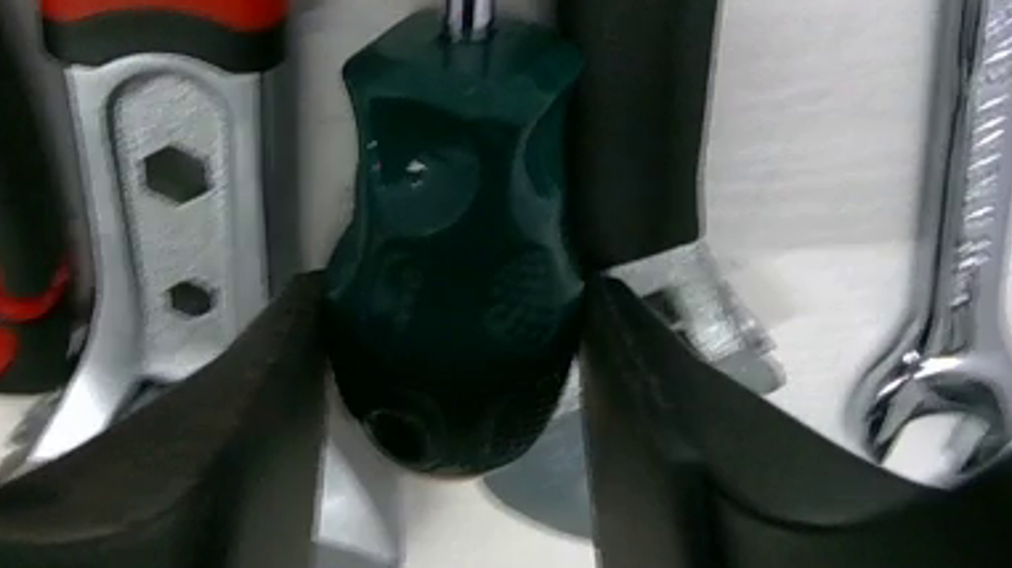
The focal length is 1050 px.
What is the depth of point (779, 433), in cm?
8.8
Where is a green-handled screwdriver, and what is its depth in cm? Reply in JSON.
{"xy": [455, 285], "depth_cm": 12.0}
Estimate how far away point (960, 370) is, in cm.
16.8
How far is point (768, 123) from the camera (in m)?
0.143
